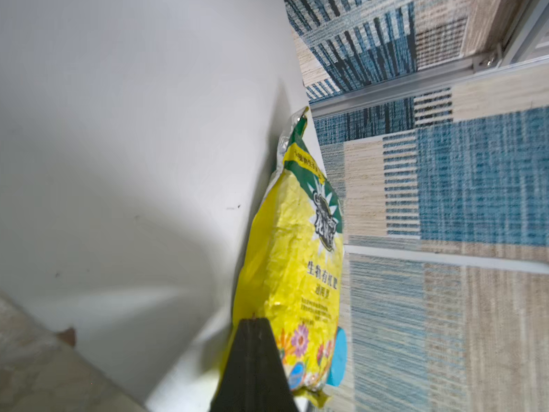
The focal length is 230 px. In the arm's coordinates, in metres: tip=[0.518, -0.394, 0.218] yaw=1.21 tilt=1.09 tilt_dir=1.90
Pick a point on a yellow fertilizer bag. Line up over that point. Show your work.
Yellow fertilizer bag: at (288, 284)
Where the gripper would land: (229, 322)
Gap right in the image ≈ 0.020 m
Gap up in the image ≈ 0.014 m
Image right, in the arm's axes = (cos(yaw), sin(yaw)) = (cos(1.21), sin(1.21)) = (0.353, 0.936)
Image up, in the arm's axes = (-sin(yaw), cos(yaw)) = (-0.936, 0.353)
Move = gap right × image right + gap up × image up = 0.020 × (0.353, 0.936) + 0.014 × (-0.936, 0.353) = (-0.006, 0.024) m
New position = tip + move = (0.518, -0.394) + (-0.006, 0.024) = (0.512, -0.370) m
Distance to move = √((-0.006)² + 0.024²) = 0.025 m
Lined up before moving (within 0.02 m)? 0.025 ≥ 0.02, so no
